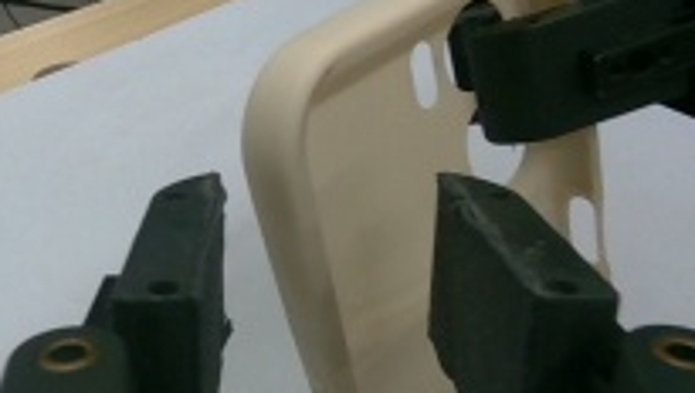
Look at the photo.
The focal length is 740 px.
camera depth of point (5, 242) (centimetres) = 33.1
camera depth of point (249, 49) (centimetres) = 49.9
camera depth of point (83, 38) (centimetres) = 52.3
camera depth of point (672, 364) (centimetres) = 7.1
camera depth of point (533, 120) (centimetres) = 14.5
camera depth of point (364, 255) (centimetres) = 14.4
